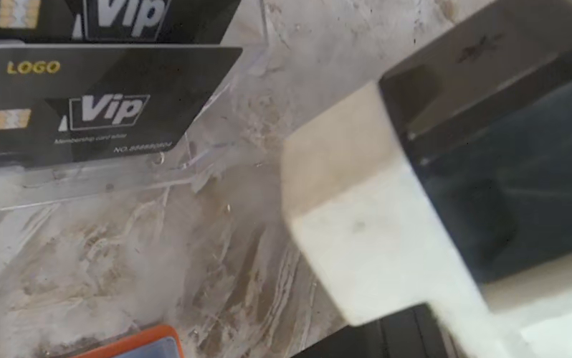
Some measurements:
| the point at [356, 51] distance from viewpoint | 31.6 cm |
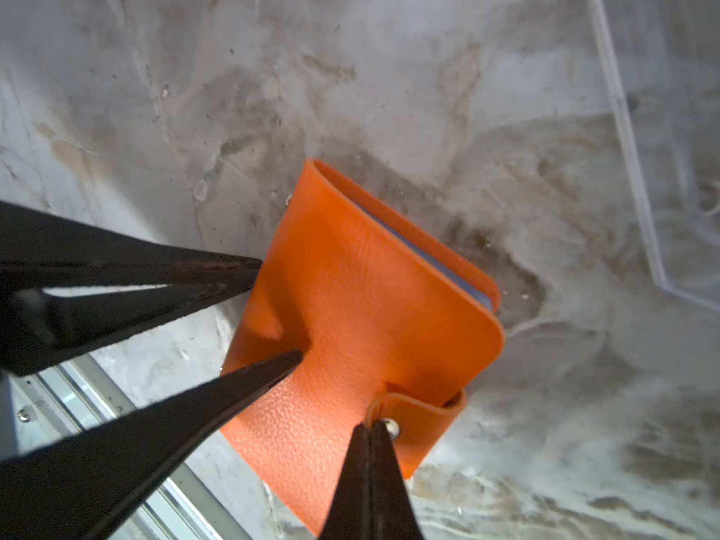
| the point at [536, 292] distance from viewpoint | 8.4 cm |
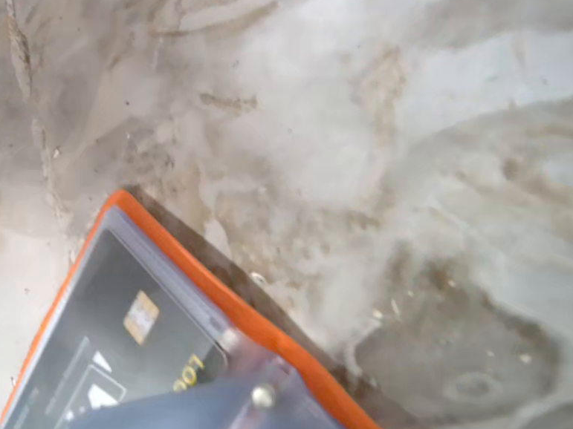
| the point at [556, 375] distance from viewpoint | 10.3 cm |
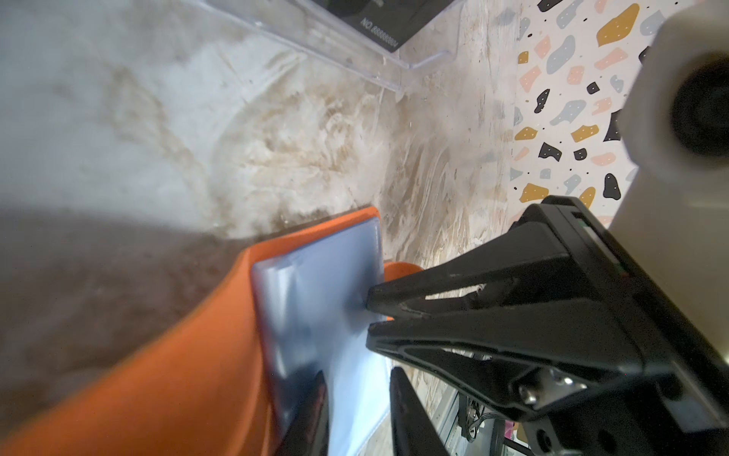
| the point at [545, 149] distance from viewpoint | 55.4 cm |
